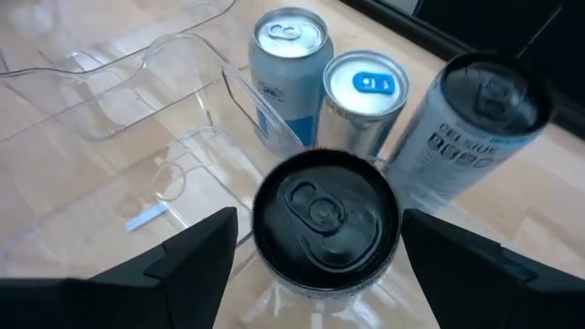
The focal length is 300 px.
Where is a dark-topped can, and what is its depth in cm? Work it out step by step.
Location: (484, 112)
Edge pixels: (424, 97), (502, 162)
Apparent span = √((502 - 424)² + (162 - 97)²) = 102 px
Physical span ≈ 5.2 cm
Distance = focal length · physical span / apparent span = 300 · 5.2 / 102 = 15.3 cm
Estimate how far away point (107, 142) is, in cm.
31.1
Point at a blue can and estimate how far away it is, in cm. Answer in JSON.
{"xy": [291, 46], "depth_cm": 20.6}
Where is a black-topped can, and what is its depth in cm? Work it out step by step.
Location: (325, 211)
Edge pixels: (252, 223), (399, 223)
Apparent span = 399 - 252 = 147 px
Physical span ≈ 5.5 cm
Distance = focal length · physical span / apparent span = 300 · 5.5 / 147 = 11.2 cm
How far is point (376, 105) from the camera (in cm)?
16.9
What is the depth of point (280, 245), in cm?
10.9
